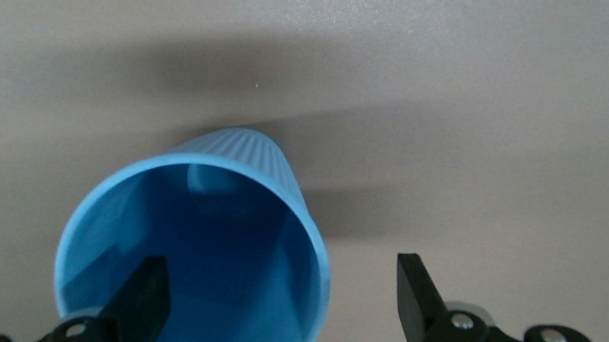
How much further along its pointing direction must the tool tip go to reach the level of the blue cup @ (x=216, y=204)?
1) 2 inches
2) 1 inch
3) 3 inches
3
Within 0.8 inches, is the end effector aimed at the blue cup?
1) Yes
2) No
2
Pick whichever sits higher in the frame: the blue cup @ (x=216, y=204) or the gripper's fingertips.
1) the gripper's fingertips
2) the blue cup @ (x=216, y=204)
2
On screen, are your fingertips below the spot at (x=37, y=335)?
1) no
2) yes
1
